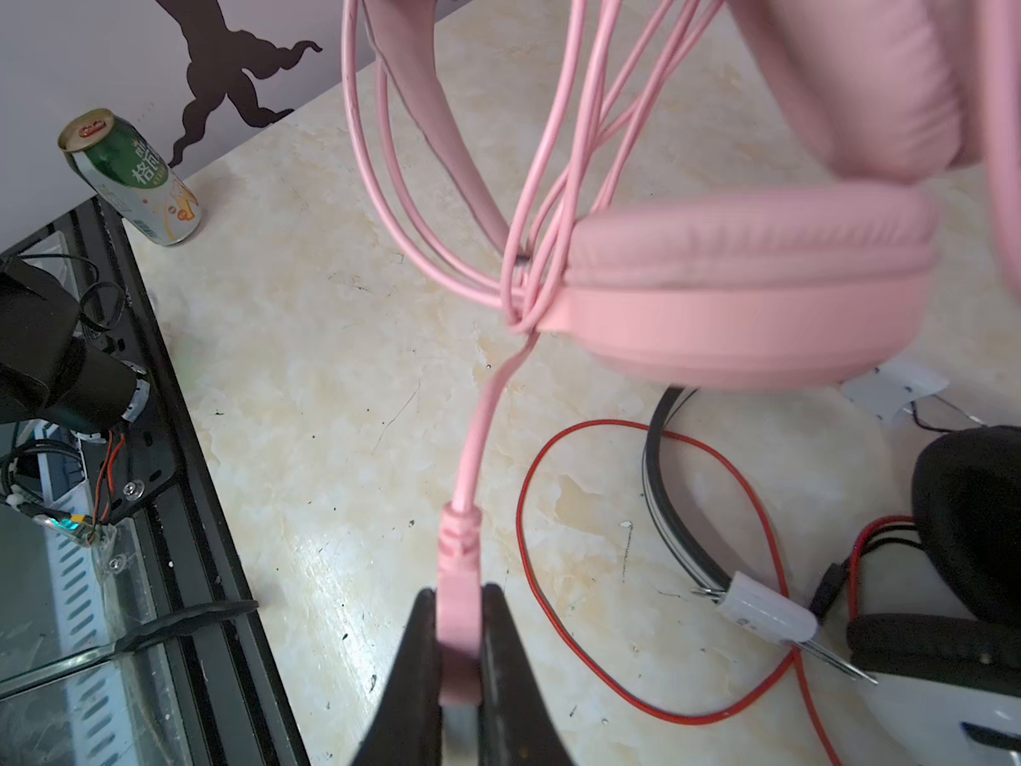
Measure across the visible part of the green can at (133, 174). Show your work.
Actual size: about 6.3 cm
Opposite edges: (107, 201), (156, 152)
Apparent size = sqrt((156 - 107)^2 + (201 - 152)^2) = 69 px
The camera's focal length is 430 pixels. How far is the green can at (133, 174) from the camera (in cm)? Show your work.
Distance = focal length * actual size / apparent size = 430 * 6.3 / 69 = 39.3 cm
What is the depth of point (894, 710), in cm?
18.3
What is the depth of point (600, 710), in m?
0.242
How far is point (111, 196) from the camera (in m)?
0.412
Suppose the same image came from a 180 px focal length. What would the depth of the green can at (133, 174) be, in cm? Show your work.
Distance = focal length * actual size / apparent size = 180 * 6.3 / 69 = 16.4 cm
